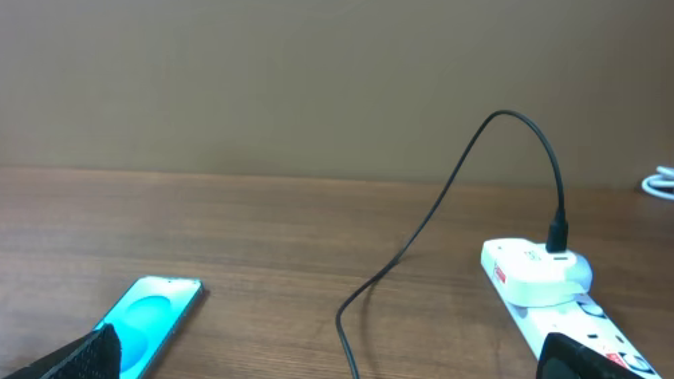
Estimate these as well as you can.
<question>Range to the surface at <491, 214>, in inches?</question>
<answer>21</answer>
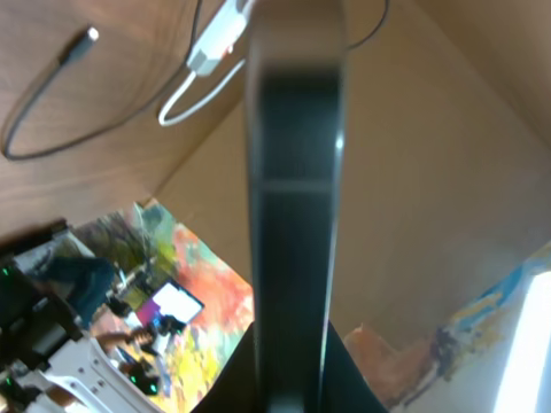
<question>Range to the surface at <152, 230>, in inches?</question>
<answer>105</answer>
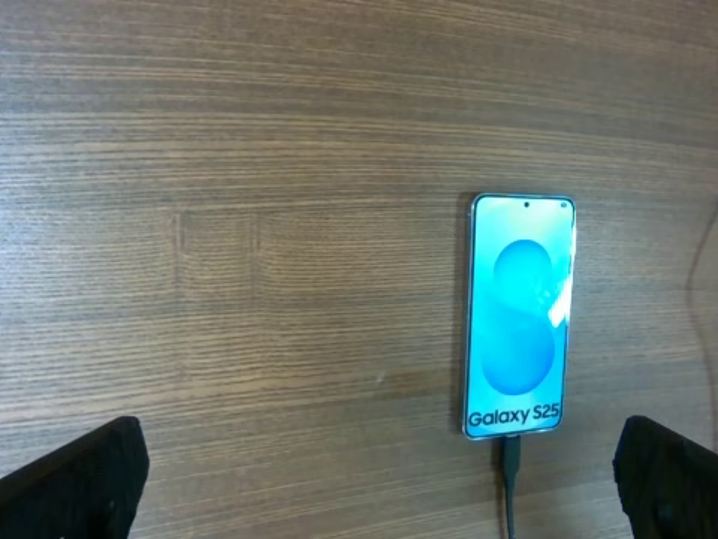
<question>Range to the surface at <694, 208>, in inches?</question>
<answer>13</answer>
